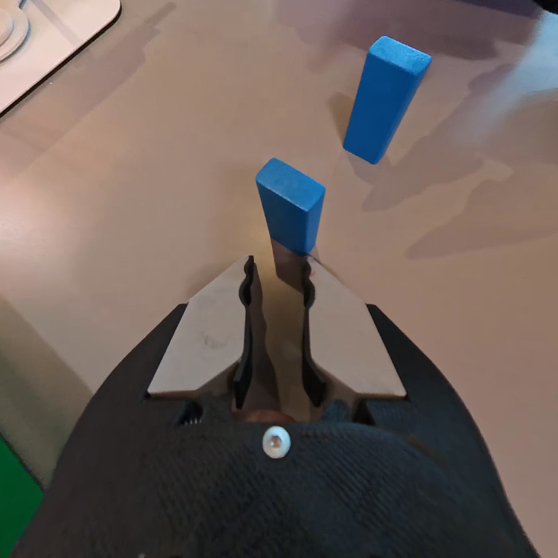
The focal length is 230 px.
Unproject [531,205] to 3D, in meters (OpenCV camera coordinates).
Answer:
(0.170, -0.050, 0.157)

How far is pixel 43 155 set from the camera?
19.1 centimetres

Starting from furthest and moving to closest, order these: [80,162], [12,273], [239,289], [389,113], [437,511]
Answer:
[80,162]
[12,273]
[389,113]
[239,289]
[437,511]

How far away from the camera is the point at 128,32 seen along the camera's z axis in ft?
0.728

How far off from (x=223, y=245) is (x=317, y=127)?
0.119m

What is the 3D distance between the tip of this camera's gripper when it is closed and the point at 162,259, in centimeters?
8.1

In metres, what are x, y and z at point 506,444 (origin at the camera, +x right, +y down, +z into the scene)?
(0.121, 0.088, 0.124)

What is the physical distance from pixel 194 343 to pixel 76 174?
0.200 meters

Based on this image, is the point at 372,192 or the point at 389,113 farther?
the point at 372,192

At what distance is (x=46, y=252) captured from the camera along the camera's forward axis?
0.168 metres

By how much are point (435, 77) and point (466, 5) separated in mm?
90

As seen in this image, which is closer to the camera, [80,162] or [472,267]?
[472,267]

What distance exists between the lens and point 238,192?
173mm

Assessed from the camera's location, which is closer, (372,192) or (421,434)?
(421,434)

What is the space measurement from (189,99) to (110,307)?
0.179 meters

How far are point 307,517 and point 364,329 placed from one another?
55mm

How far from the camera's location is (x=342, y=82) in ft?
0.634

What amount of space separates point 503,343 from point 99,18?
42.6 cm

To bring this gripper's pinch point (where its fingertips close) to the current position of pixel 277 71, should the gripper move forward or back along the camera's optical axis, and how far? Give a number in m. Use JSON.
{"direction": "forward", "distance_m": 0.048}

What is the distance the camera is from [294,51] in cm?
20.5

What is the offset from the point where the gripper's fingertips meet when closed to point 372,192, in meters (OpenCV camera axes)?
(0.067, -0.047, 0.014)

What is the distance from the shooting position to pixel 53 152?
0.627 ft

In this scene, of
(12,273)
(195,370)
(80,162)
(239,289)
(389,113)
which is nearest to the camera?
(195,370)

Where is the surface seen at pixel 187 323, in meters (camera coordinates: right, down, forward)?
(-0.033, 0.016, 0.084)

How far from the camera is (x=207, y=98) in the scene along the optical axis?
197 millimetres

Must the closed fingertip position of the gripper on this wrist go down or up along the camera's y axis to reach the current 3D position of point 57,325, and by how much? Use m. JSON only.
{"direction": "down", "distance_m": 0.045}

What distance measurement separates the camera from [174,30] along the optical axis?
0.721ft
